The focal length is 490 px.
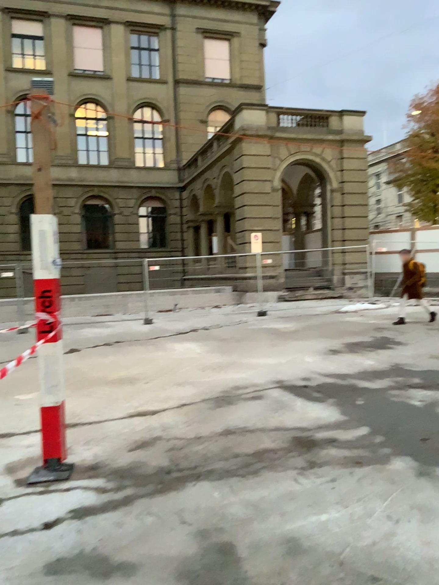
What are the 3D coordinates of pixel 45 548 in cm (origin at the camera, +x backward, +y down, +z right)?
(-268, 145, -95)

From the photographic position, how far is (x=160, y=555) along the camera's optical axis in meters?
2.55

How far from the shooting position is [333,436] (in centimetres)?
411

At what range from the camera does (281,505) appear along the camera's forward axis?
9.82 ft

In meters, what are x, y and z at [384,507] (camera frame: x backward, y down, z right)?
(-2.88, 1.31, 0.98)

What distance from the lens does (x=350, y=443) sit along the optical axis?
3.93m

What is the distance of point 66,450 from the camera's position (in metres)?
4.19

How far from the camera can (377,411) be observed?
183 inches

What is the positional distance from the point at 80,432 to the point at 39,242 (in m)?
1.94

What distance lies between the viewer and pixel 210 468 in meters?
3.63

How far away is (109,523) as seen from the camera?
2.91 metres

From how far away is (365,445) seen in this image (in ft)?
12.7

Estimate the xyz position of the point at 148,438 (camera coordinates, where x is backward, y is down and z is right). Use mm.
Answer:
(-4371, 1374, -629)

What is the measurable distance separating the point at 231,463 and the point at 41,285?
201cm
